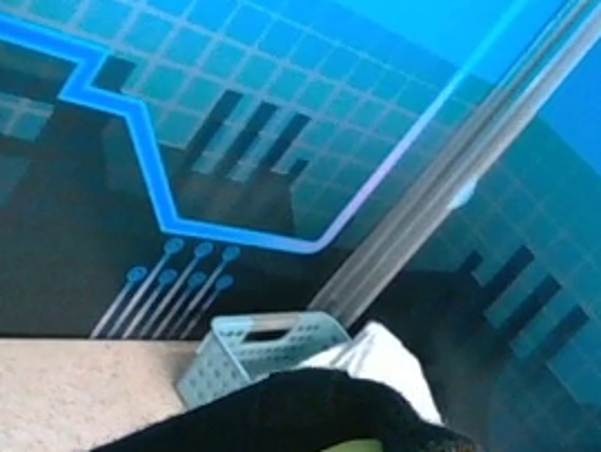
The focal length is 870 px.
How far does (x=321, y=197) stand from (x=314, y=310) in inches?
7.37

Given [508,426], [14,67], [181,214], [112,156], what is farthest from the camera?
[508,426]

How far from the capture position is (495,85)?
2.931 feet

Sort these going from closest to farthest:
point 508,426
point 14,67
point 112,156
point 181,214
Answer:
point 14,67
point 112,156
point 181,214
point 508,426

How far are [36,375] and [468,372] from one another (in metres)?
0.430

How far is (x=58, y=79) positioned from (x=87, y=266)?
0.211 m

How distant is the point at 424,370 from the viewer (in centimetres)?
95.6

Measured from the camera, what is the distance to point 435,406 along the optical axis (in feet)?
3.101

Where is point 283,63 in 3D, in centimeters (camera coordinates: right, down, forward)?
(-1.3, -13.7, 72.6)

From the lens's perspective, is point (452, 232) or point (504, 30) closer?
point (504, 30)

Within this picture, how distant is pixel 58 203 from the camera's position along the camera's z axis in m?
0.714

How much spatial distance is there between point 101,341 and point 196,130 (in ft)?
0.833

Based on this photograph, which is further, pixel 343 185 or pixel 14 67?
pixel 343 185

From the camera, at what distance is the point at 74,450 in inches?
29.28

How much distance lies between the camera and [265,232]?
884mm

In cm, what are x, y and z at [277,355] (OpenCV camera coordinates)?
(-2.3, 13.8, 95.1)

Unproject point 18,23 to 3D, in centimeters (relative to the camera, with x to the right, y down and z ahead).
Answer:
(-18.4, -13.4, 58.0)

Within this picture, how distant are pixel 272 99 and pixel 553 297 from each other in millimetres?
351

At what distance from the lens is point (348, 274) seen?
1.002 m

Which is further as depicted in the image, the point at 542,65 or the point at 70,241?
the point at 542,65

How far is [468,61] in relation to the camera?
33.18 inches

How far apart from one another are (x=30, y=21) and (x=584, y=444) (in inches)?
24.40

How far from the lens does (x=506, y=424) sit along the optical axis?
2.902 ft
